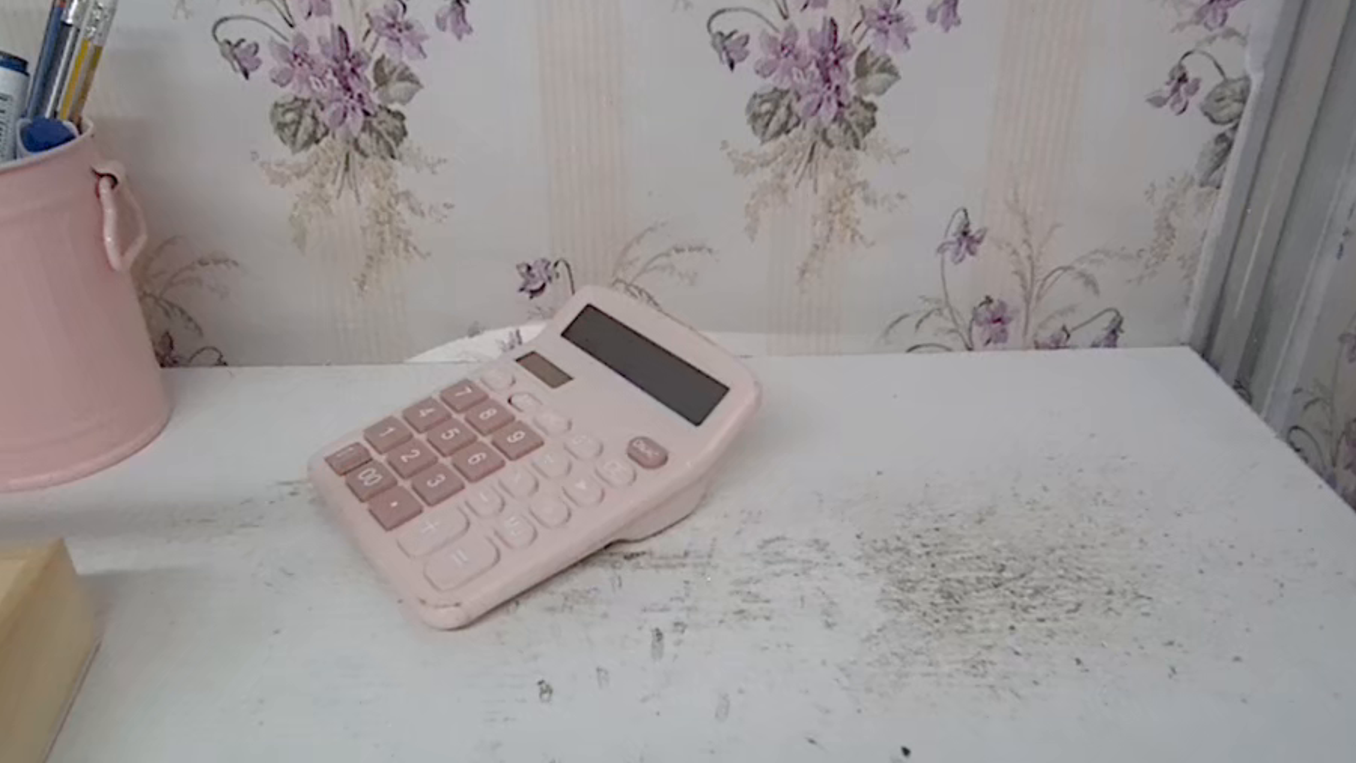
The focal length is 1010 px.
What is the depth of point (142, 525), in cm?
37.8
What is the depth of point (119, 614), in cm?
33.7
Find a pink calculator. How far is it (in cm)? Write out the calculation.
Position in the image: (565, 450)
Edge pixels: (370, 559), (724, 351)
Apparent span = √((724 − 370)² + (559 − 351)²) = 411 px
Physical span ≈ 14.8 cm
Distance from the camera = focal length × physical span / apparent span = 1010 × 14.8 / 411 = 36.4 cm
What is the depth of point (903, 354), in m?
0.528
